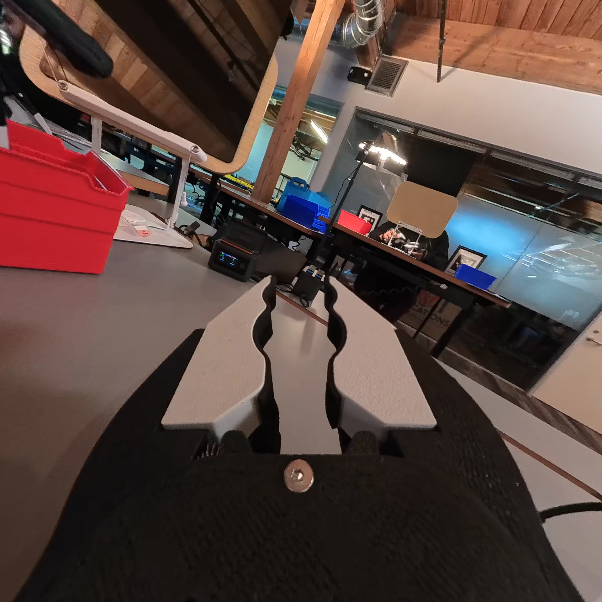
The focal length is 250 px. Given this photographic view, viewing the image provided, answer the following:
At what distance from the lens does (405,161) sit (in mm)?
1621

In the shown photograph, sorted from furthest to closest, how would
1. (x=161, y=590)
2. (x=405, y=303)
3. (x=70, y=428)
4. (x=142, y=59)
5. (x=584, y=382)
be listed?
1. (x=584, y=382)
2. (x=405, y=303)
3. (x=142, y=59)
4. (x=70, y=428)
5. (x=161, y=590)

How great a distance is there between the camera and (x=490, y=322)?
10.746ft

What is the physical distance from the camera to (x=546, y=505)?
249 millimetres

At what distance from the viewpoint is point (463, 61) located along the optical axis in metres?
2.94

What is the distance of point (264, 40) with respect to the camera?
0.43 m

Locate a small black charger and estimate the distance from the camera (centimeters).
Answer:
(309,283), 49.3 centimeters

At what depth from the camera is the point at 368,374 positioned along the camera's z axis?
0.251ft

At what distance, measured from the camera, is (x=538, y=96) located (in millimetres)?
2750

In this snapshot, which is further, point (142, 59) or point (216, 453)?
point (142, 59)

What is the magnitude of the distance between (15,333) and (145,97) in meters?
0.42

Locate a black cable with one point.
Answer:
(570,509)

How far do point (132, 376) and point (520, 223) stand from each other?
406.2cm

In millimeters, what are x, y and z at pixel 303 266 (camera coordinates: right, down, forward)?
(7, -79, 573)

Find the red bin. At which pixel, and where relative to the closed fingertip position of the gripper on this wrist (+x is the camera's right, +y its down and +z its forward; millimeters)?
(55,221), offset (-219, -57, 72)

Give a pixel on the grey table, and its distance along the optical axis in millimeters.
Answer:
(97, 325), 212 millimeters

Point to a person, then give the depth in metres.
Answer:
[436,247], 2.121 metres

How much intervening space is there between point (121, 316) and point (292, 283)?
0.37 meters

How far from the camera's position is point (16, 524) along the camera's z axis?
0.10 meters

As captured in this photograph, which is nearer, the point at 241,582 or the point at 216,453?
the point at 241,582

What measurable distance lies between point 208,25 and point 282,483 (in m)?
0.62

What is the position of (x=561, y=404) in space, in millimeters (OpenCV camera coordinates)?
(3120, 1238, 3026)
